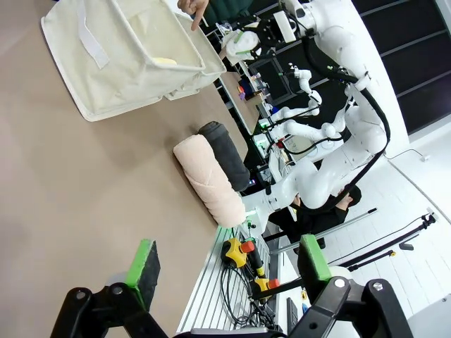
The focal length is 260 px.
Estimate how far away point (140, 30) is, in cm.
52.0
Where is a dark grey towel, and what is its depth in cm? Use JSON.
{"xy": [213, 130], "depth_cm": 65.7}
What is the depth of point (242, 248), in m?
0.831
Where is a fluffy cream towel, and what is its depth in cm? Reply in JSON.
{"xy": [204, 172], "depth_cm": 51.7}
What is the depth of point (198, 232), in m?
0.486
